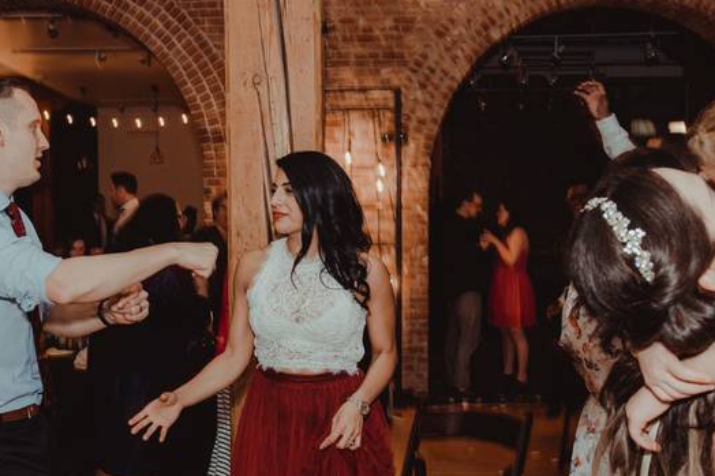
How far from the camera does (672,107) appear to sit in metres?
11.1

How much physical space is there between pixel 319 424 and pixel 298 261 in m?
0.51

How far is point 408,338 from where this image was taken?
7.90m

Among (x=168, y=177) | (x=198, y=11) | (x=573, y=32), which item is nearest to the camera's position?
(x=198, y=11)

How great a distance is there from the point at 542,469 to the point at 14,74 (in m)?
9.52

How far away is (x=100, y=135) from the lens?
16.0 metres

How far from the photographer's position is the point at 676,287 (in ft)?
4.08

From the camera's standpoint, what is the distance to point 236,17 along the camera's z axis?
286 centimetres

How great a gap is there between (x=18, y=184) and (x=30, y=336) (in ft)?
1.30

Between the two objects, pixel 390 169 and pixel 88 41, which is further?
pixel 88 41

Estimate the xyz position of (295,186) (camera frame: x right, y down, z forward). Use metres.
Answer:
(-0.19, -0.16, 2.91)

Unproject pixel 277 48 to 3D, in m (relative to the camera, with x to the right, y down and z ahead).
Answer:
(-0.25, -0.59, 2.96)

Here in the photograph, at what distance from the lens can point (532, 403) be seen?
8.49 m

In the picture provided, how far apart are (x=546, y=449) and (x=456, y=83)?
121 inches

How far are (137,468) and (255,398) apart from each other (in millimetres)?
1786

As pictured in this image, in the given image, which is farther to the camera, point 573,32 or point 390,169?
point 573,32

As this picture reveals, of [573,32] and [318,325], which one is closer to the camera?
[318,325]

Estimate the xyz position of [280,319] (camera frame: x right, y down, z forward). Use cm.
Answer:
(-24, 26, 295)

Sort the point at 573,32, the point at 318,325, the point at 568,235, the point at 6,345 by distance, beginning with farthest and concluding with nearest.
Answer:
the point at 573,32 > the point at 318,325 > the point at 6,345 > the point at 568,235

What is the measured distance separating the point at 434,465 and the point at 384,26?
12.0 feet

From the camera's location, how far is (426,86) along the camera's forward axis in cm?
792

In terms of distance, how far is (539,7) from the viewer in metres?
7.95

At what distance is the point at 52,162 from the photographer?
14463mm
